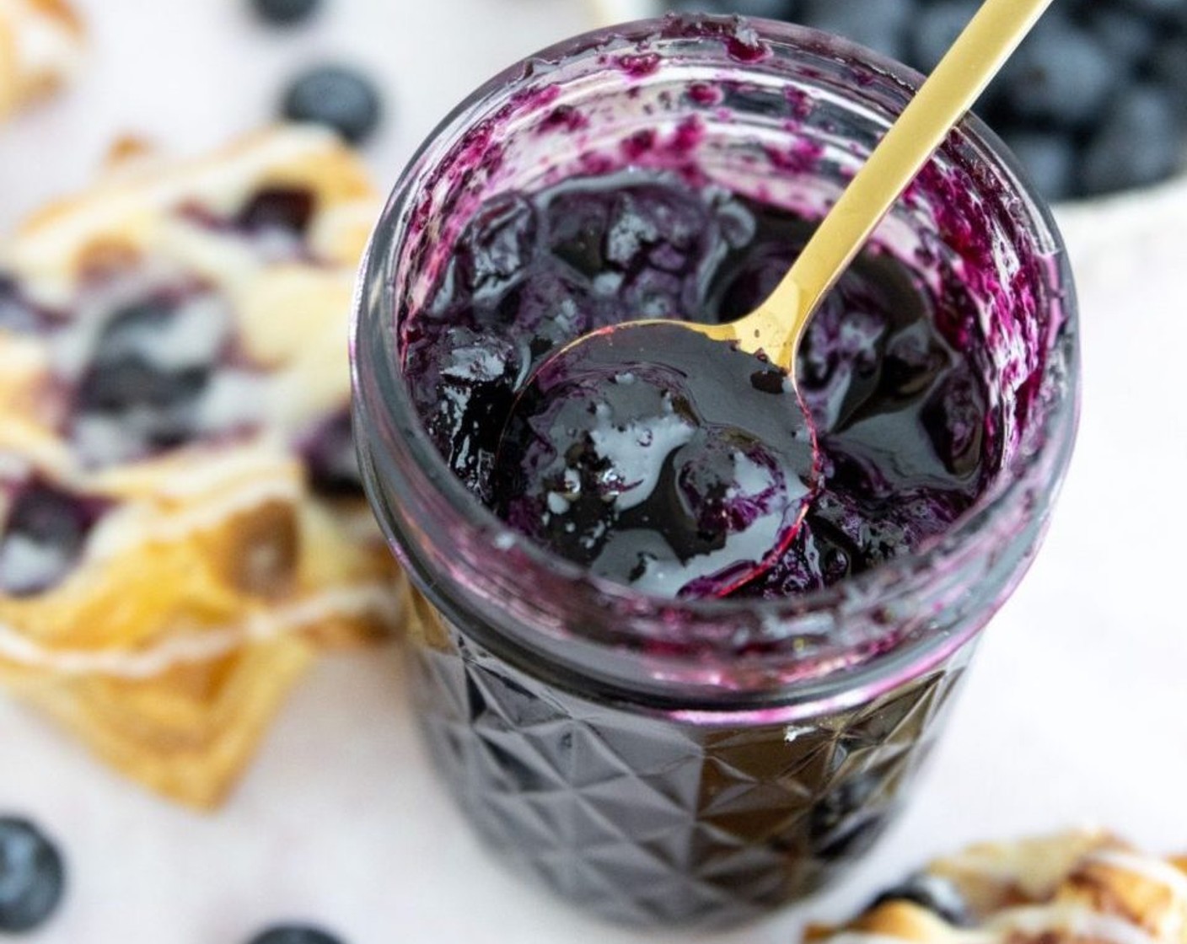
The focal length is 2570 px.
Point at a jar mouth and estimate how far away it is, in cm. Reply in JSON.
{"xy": [619, 602], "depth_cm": 23.2}
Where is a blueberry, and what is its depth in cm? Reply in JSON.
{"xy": [1060, 75], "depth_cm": 35.6}
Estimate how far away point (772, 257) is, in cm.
27.8
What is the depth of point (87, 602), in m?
0.311
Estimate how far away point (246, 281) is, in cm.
33.0
